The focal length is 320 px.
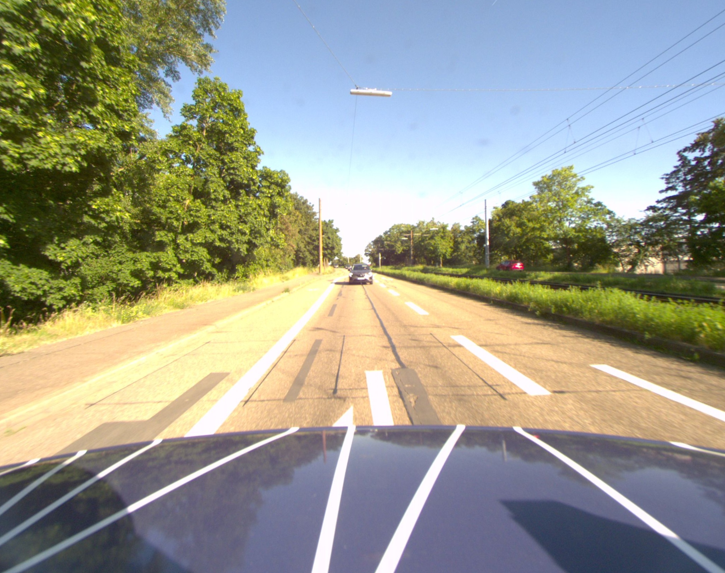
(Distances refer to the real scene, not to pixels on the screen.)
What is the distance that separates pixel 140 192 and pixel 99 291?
14.3 metres

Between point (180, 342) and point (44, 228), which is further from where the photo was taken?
point (44, 228)

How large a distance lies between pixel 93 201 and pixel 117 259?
1254 cm

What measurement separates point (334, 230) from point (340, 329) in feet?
152

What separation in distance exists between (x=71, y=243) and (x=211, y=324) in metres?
5.01

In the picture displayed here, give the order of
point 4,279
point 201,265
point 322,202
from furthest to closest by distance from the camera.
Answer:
point 322,202 → point 201,265 → point 4,279

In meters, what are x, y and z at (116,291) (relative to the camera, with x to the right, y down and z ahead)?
(-15.84, 0.31, 19.64)

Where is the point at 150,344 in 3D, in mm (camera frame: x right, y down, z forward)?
(-4703, 1240, 6854)

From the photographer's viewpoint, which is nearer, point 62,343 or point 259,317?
point 62,343

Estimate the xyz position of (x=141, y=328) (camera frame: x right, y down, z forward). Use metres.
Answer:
(-6.17, 1.14, 8.61)

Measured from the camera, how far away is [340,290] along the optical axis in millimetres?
20290

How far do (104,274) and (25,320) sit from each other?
4.46m

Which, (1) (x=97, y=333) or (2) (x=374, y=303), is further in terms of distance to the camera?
(2) (x=374, y=303)

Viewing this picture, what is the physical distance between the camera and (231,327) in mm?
9260

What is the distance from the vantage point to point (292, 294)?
59.9 feet

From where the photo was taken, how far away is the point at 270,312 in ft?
38.4

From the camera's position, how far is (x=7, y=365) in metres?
5.49

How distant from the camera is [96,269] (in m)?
18.7

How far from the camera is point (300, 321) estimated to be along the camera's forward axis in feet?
32.3

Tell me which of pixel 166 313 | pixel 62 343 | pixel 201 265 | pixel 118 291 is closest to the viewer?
pixel 62 343

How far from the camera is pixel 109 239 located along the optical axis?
1021 centimetres

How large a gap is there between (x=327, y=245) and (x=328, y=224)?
162 inches

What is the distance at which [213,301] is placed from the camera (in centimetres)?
1437
